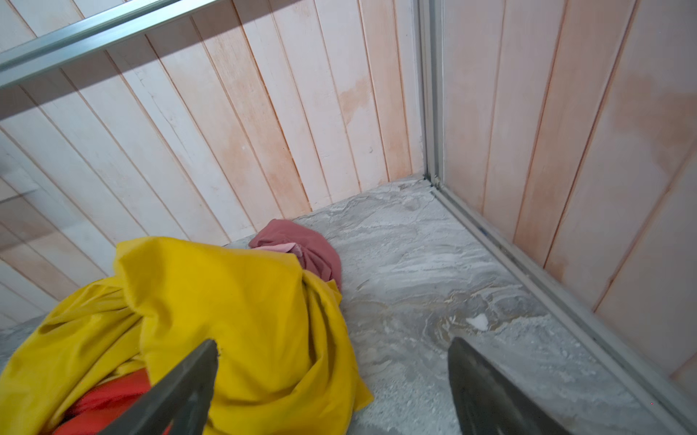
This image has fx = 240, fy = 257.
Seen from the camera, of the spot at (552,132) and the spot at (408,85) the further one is the spot at (408,85).
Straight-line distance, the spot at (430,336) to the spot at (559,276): 20.8 centimetres.
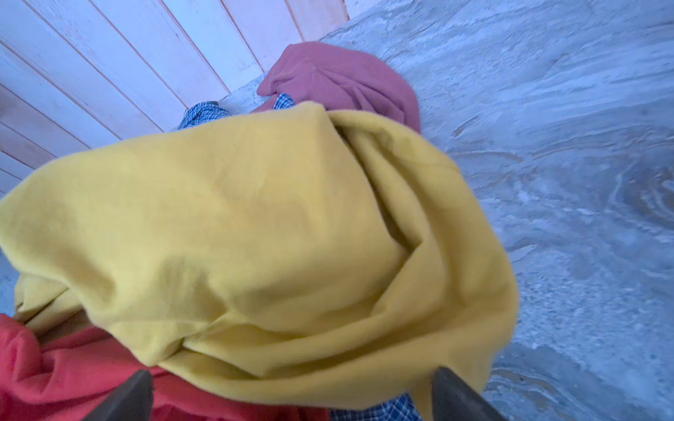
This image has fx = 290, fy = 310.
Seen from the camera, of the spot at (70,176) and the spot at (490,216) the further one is the spot at (490,216).
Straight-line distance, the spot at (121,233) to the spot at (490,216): 22.3 centimetres.
